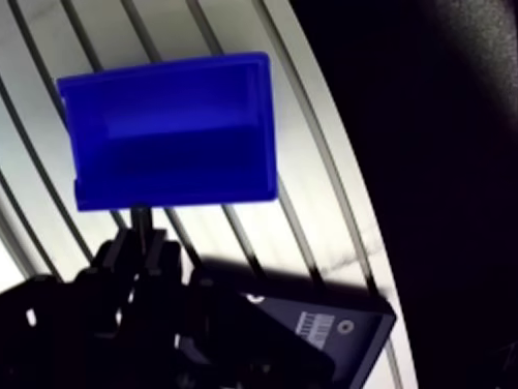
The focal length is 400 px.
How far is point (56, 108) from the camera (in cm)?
34.2
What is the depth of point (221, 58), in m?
0.25
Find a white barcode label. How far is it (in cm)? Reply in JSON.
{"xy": [315, 323], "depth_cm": 38.6}
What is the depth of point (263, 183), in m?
0.29
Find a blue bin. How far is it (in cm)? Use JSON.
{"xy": [171, 119], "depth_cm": 33.6}
